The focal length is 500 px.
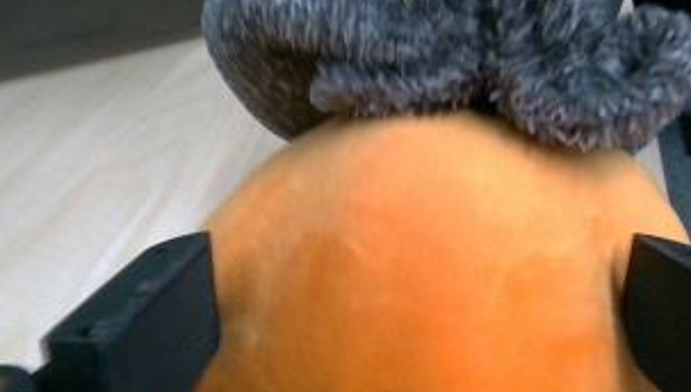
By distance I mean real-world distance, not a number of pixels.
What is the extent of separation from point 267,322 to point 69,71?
23.7cm

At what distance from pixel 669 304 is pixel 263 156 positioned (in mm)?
186

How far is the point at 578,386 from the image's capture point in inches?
3.11

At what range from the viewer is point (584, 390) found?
7.9 centimetres

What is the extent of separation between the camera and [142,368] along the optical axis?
6.7 centimetres

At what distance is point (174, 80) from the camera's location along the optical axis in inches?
10.61

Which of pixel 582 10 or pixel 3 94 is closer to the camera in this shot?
pixel 582 10

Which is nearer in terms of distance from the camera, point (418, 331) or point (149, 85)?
point (418, 331)

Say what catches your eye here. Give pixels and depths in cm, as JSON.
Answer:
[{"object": "orange plush", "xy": [427, 329], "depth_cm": 8.1}, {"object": "grey fuzzy cloth", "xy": [461, 49], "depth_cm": 10.7}]

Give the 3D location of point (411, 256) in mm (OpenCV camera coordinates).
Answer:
(12, 11, 85)

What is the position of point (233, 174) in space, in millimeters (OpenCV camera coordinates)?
(-50, -9, 226)

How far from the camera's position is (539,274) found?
8.5 centimetres

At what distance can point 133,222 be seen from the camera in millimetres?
207

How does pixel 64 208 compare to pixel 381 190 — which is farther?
pixel 64 208

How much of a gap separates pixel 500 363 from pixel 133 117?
0.732 feet

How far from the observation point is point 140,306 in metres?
0.068

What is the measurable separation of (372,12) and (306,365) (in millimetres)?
74

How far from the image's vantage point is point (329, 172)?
0.096 metres
